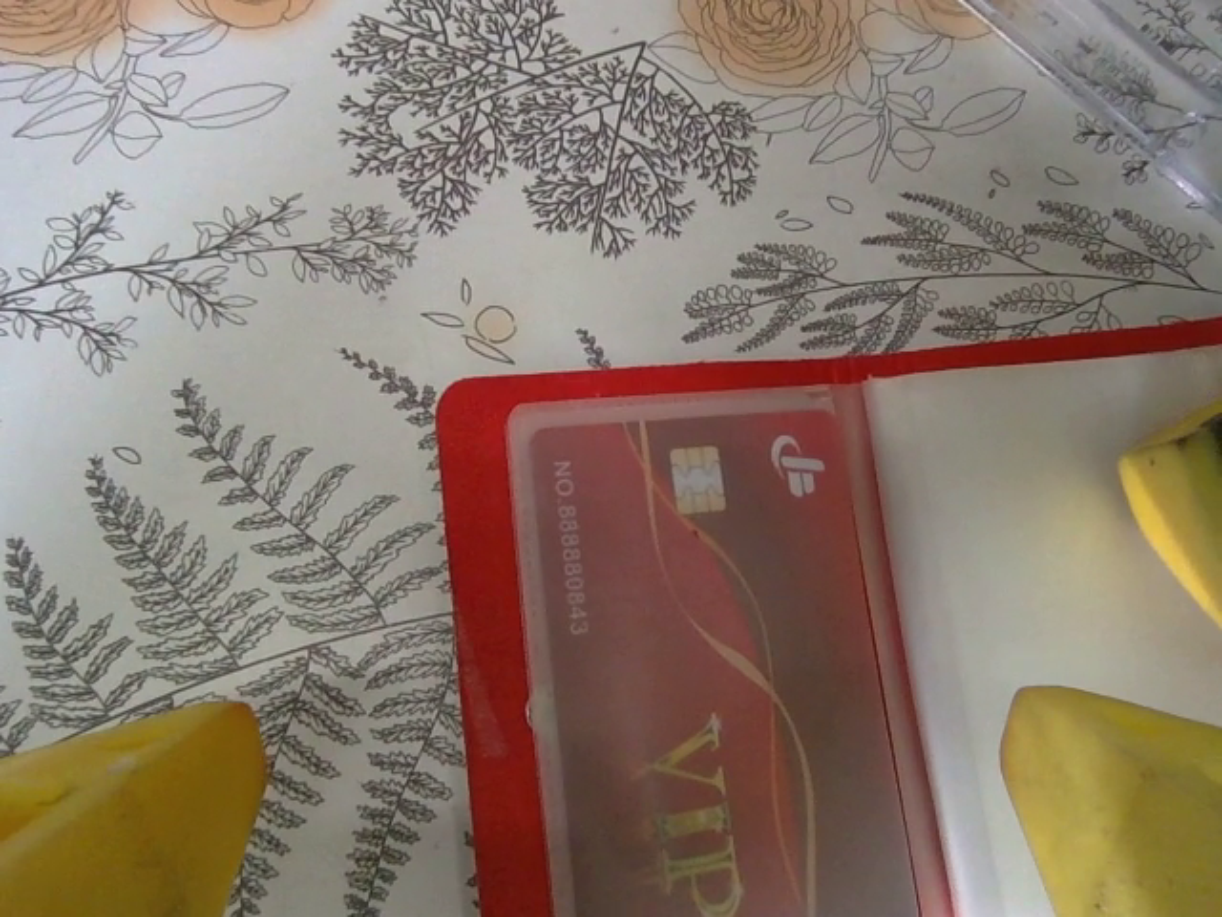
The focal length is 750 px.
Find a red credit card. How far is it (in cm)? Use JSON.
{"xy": [711, 717], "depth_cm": 12.5}
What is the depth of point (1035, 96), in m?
0.155
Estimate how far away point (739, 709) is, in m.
0.126
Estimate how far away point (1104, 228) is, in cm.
15.0
